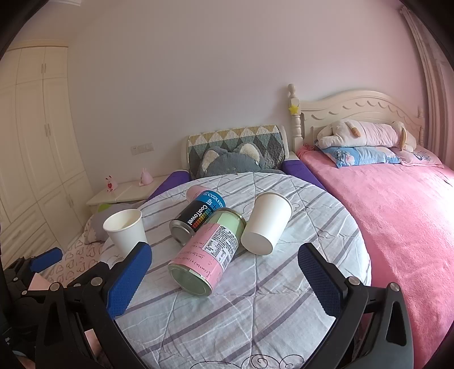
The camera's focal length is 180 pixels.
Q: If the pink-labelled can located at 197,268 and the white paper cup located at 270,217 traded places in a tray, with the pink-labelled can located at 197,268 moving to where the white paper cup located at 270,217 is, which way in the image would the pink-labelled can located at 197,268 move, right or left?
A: right
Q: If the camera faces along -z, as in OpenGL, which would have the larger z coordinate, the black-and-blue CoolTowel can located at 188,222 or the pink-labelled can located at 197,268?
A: the pink-labelled can
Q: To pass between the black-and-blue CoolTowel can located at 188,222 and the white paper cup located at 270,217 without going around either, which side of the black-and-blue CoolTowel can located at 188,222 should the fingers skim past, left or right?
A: right
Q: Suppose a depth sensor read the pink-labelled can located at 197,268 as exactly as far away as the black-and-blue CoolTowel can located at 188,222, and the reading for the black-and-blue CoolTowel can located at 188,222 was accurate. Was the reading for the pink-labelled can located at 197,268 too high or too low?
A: too high
